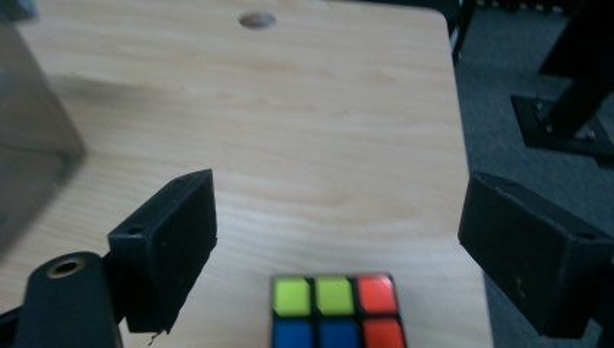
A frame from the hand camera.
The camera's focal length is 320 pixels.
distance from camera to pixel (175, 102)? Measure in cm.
31.0 cm
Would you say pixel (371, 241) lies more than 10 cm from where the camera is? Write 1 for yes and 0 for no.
1
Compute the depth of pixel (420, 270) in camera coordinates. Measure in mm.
204 mm
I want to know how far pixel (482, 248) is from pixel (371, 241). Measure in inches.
5.4 in
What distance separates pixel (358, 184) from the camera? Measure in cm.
24.7 cm
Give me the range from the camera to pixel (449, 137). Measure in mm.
281 mm
